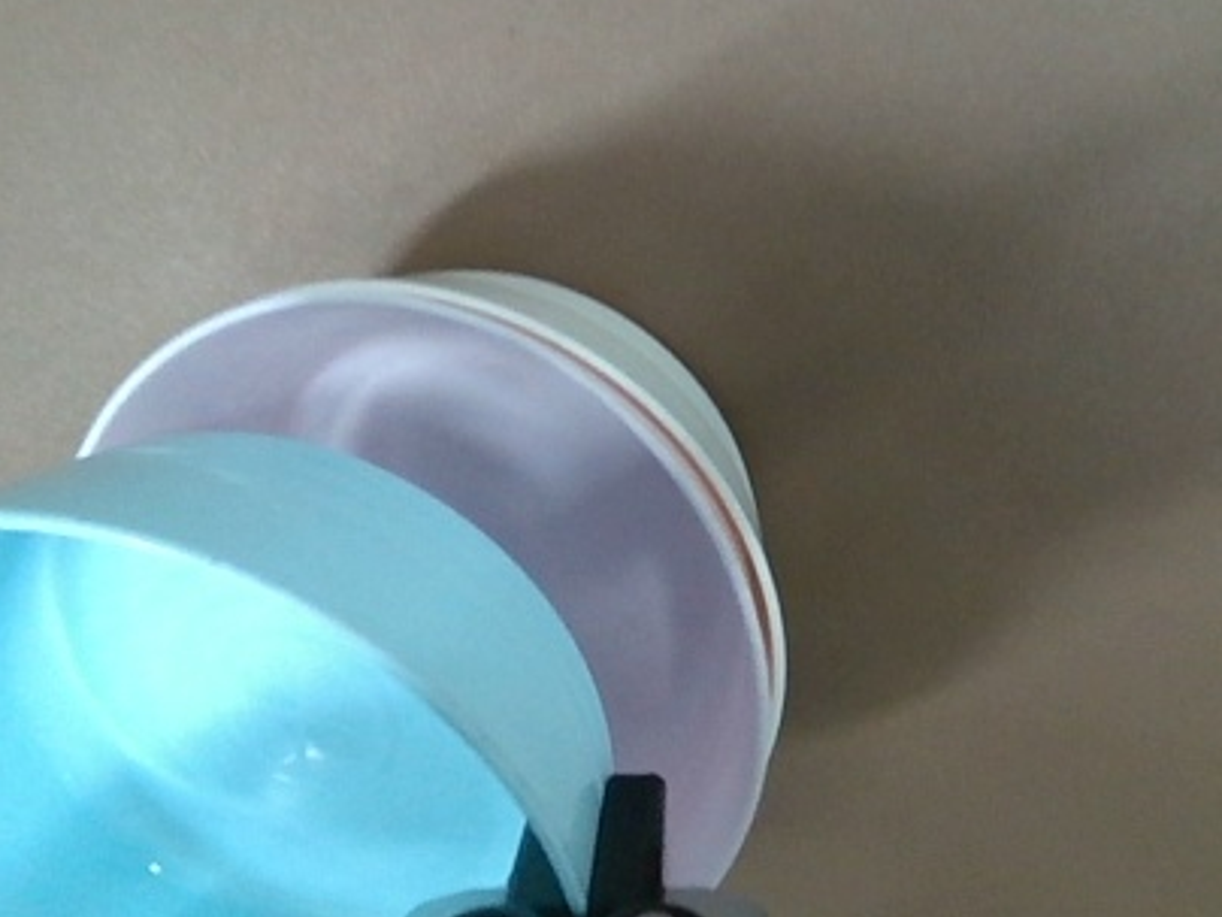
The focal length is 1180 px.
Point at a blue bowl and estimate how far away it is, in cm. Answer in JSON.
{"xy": [101, 742], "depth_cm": 18.4}
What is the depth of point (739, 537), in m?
0.20
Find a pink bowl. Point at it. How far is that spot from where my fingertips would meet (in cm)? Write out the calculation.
Where the fingertips would meet: at (602, 839), depth ≈ 16.4 cm
Pink bowl: at (524, 482), depth ≈ 21.4 cm
Forward = object depth - fingertip depth = 21.4 - 16.4 = 5.0 cm
Right of the fingertips ≈ -1.7 cm
Down from the fingertips ≈ -4.7 cm
Distance = √(forward² + right² + down²) = √(5.0² + (-1.7)² + (-4.7)²) = 7.1 cm
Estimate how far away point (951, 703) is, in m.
0.23
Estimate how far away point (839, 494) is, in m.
0.22
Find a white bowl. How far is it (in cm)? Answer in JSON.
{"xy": [709, 449], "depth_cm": 19.8}
